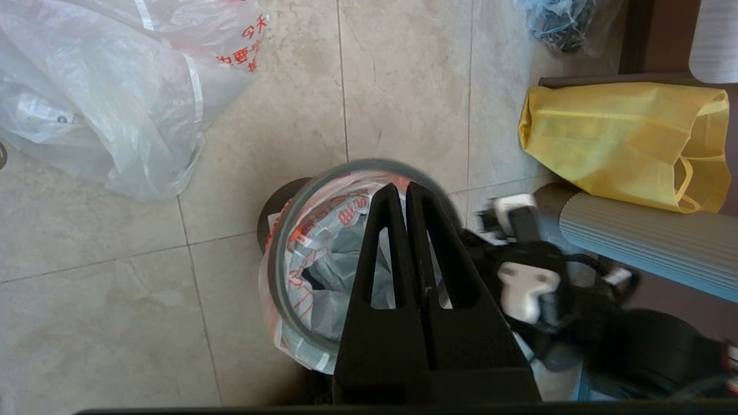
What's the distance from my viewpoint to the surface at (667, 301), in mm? Measured from the camera, the surface at (667, 301) is 1041 mm away.
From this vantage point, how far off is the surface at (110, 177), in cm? Looking through the camera, the surface at (110, 177) is about 45.8 cm away.
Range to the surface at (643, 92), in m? From where the picture was taken, the surface at (643, 92) is about 0.665 m away.
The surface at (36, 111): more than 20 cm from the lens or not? Yes
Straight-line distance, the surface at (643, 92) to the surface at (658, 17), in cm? Measured in 3D, the distance from the surface at (643, 92) to the surface at (658, 17) is 35.8 cm.
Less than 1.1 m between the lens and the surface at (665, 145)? Yes
